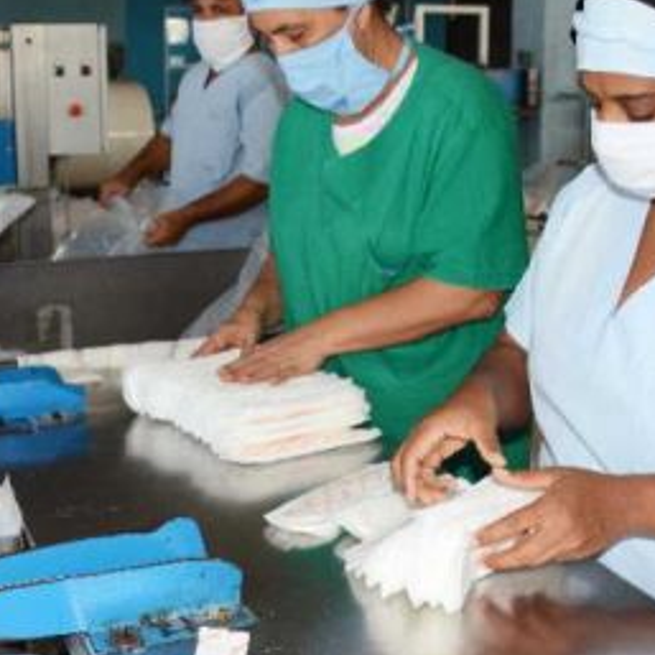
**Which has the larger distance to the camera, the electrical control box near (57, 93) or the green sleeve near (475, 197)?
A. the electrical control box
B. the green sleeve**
A

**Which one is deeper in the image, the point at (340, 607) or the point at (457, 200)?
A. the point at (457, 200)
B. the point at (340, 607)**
A

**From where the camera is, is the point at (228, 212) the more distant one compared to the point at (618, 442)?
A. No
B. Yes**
B

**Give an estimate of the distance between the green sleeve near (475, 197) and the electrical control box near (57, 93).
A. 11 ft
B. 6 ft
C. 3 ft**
B

